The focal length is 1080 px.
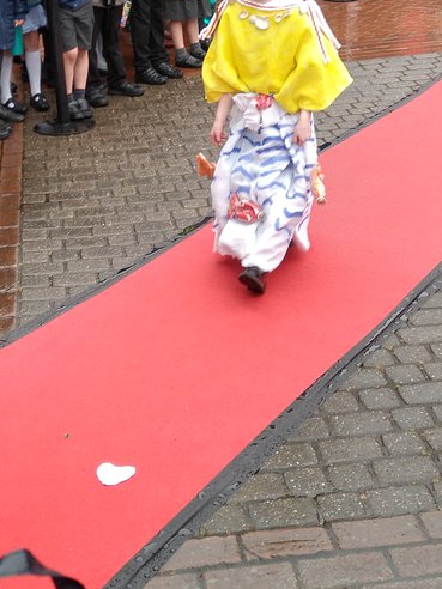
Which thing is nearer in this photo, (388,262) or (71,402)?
(71,402)

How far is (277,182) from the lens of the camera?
545 cm

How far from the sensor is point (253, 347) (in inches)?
193

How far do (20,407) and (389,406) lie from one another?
1.52 metres

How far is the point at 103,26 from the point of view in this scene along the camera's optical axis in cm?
884

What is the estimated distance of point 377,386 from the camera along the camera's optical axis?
453 centimetres

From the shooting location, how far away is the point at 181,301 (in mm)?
5361

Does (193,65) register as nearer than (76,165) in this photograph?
No

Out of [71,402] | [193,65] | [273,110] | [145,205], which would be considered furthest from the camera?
[193,65]

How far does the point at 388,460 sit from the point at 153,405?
1.01m

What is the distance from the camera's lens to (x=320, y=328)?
5.04 meters

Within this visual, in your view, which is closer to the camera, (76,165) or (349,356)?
(349,356)

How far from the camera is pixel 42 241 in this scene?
6.13 m

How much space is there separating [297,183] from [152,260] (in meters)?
0.92

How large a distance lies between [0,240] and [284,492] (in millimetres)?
2875

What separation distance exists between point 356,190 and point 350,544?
3323 millimetres

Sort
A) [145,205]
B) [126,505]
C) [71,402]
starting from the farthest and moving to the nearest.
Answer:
[145,205] > [71,402] > [126,505]

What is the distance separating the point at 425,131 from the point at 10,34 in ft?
10.1

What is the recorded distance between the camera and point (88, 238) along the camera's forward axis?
20.2 feet

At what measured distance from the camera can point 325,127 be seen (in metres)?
7.76

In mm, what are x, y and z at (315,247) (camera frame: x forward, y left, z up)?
(5901, -516, 263)

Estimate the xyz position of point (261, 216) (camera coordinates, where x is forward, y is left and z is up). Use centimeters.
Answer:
(550, -21, 40)

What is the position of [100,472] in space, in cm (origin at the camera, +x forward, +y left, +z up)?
(406, 45, -66)
